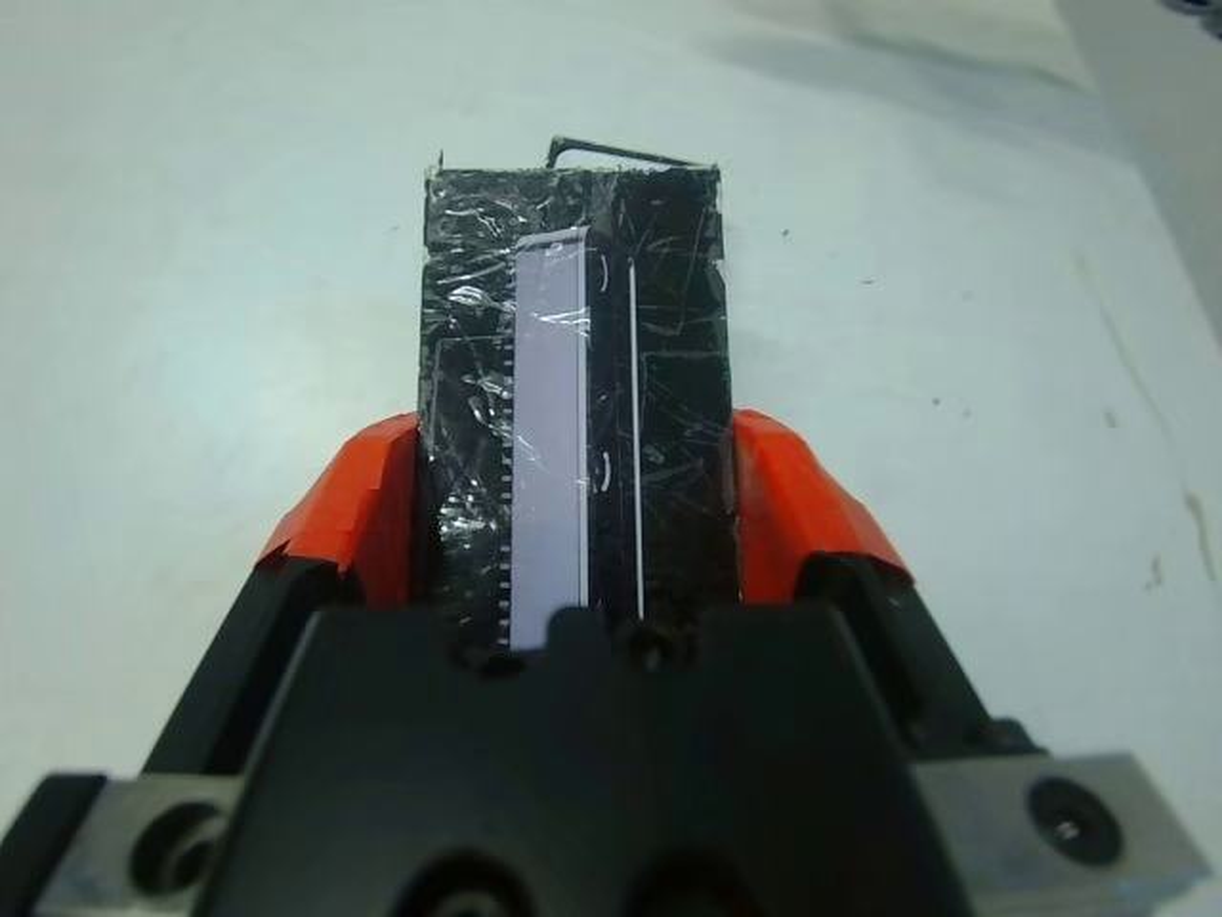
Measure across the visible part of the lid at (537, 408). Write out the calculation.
Actual size ≈ 6.2 cm
Edges: (419, 410), (730, 407)
Size in the image = √((730 − 419)² + (410 − 407)²) = 311 px
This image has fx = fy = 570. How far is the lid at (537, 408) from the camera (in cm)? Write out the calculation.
Distance from the camera = focal length × actual size / size in the image = 570 × 6.2 / 311 = 11.4 cm
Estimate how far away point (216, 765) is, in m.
0.06
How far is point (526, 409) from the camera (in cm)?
11.3
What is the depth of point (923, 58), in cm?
26.6
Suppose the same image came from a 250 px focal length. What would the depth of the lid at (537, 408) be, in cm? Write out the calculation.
Distance from the camera = focal length × actual size / size in the image = 250 × 6.2 / 311 = 5.0 cm
